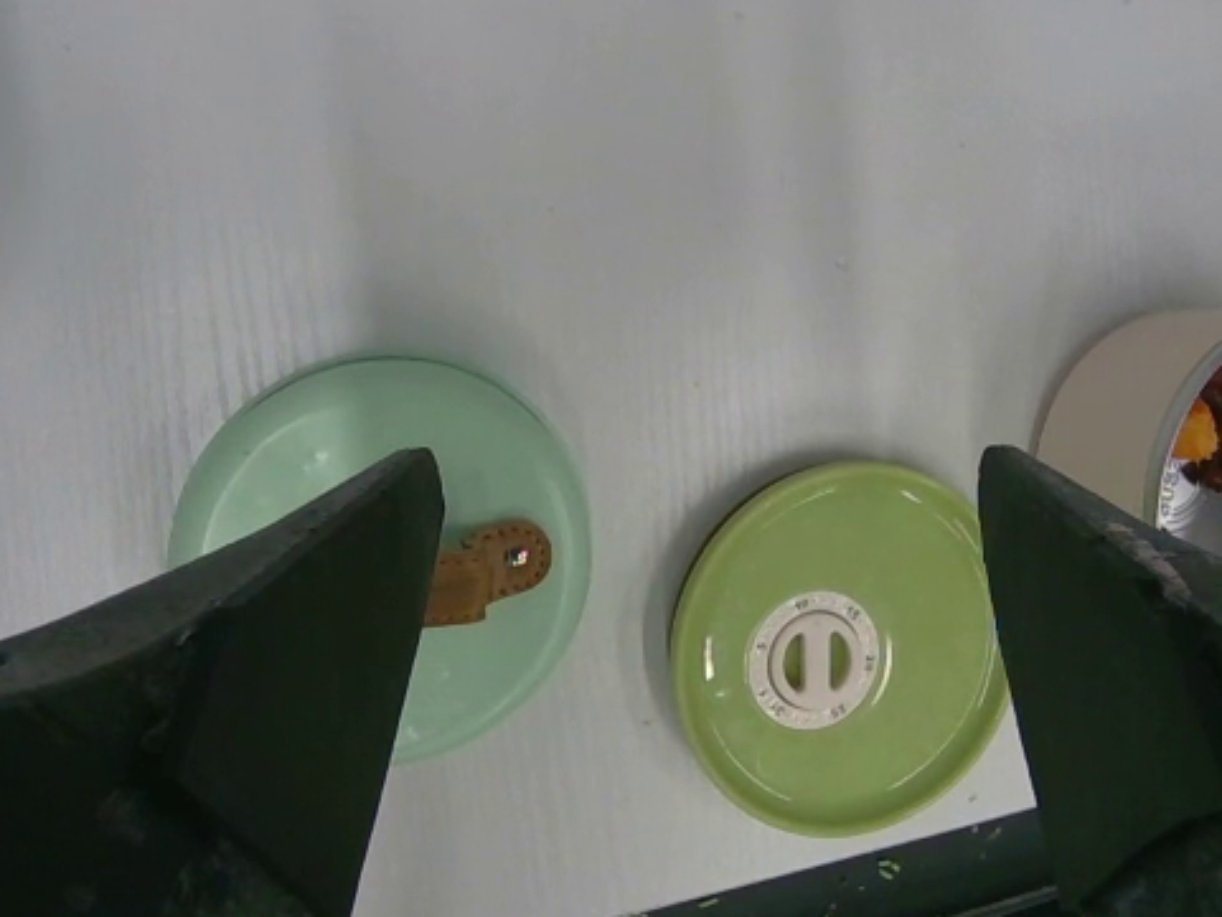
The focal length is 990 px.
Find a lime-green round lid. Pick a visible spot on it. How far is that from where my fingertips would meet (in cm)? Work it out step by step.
Where the fingertips would meet: pixel (702, 466), depth ≈ 14.9 cm
Lime-green round lid: pixel (837, 671), depth ≈ 30.2 cm
Ahead = object depth - fingertip depth = 30.2 - 14.9 = 15.3 cm
Right of the fingertips ≈ 3.9 cm
Down from the fingertips ≈ 8.3 cm
Straight-line distance = sqrt(ahead^2 + right^2 + down^2) = sqrt(15.3^2 + 3.9^2 + 8.3^2) = 17.8 cm
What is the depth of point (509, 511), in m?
0.260
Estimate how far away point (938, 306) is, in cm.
31.9
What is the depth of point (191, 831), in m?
0.080
